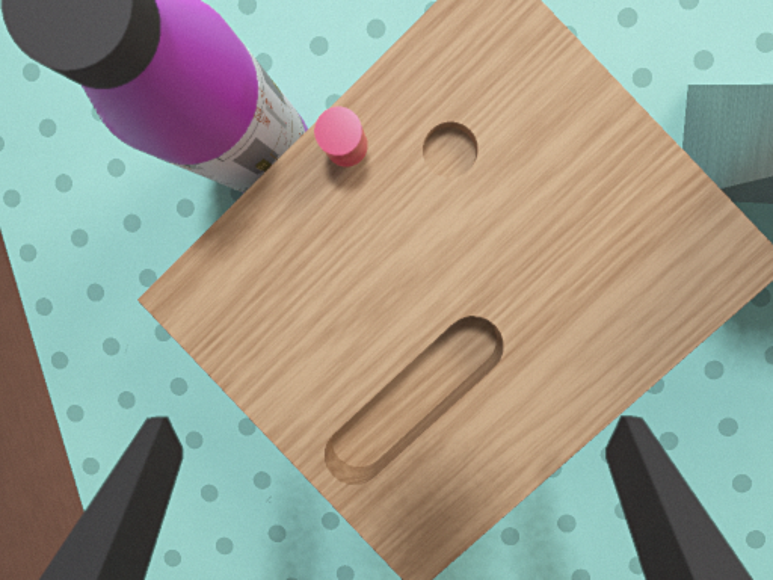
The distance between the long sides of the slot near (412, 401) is 2 centimetres.
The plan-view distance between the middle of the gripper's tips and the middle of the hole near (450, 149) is 8 centimetres.
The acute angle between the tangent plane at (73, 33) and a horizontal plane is 0 deg.
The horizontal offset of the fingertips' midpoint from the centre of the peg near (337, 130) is 9 centimetres.
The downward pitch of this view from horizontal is 86 deg.
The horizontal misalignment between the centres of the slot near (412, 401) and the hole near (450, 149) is 10 centimetres.
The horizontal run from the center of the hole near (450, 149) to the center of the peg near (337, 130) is 4 centimetres.
